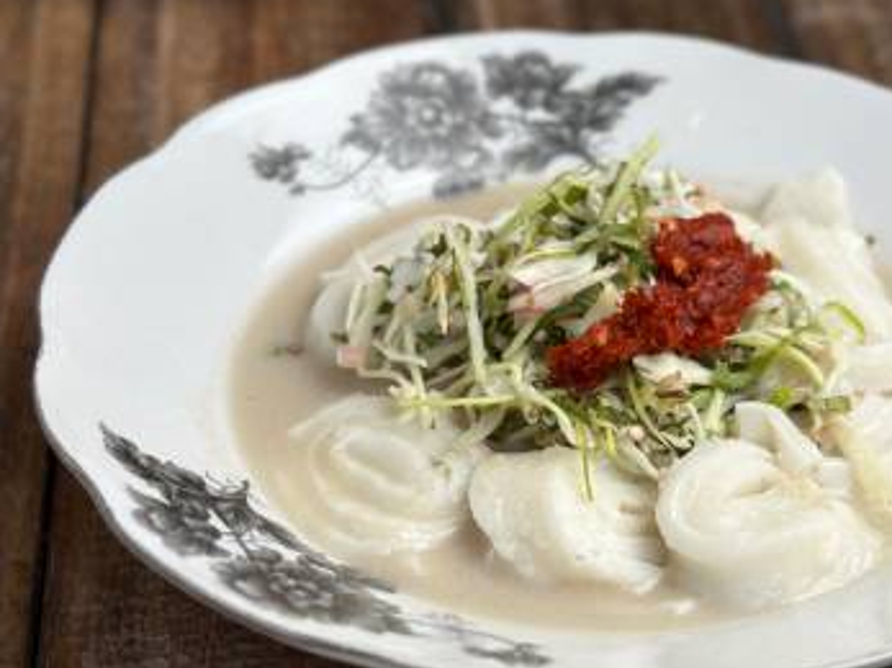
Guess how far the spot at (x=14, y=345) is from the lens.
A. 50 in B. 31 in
B
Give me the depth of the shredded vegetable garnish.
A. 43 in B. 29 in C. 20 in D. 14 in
B
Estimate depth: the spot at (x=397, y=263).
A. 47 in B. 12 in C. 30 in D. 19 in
C
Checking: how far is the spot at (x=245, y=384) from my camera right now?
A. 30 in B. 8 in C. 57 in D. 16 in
A
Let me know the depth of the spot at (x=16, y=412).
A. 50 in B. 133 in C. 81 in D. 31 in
D
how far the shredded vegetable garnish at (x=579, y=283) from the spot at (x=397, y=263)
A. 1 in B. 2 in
B
